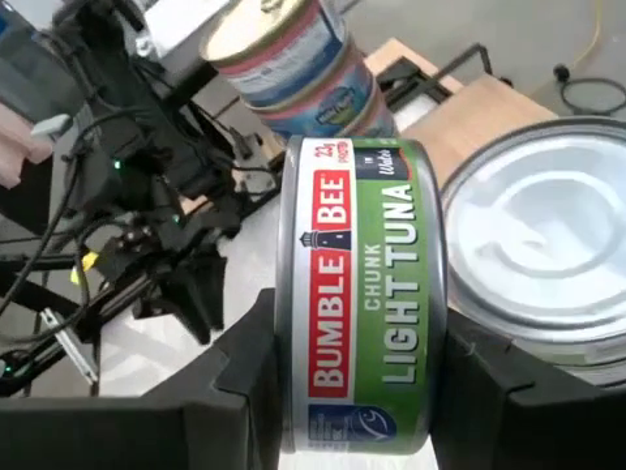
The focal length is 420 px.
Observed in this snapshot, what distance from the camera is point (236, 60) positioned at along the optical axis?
24.1 centimetres

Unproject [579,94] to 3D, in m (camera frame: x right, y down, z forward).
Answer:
(0.975, -0.513, 1.553)

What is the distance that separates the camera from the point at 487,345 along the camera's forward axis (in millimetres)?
75

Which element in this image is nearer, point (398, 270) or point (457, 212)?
point (398, 270)

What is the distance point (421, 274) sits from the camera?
82 millimetres

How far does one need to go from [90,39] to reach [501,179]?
0.558 meters

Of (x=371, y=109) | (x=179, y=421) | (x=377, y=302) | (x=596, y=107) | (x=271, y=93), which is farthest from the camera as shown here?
(x=596, y=107)

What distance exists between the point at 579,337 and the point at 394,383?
0.259 ft

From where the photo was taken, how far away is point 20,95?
2139 millimetres

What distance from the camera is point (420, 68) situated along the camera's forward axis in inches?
27.27

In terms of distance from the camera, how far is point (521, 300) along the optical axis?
0.140 meters

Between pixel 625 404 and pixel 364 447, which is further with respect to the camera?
pixel 364 447

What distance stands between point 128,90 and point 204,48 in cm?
33.6

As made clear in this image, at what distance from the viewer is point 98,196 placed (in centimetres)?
42.1

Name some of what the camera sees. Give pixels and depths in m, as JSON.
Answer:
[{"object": "green-labelled tuna can", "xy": [360, 294], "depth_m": 0.081}]

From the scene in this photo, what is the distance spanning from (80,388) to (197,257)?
0.486 meters

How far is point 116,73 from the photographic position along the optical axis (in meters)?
0.545

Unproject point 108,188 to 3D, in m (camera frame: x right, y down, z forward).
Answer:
(-0.205, -0.046, 0.422)
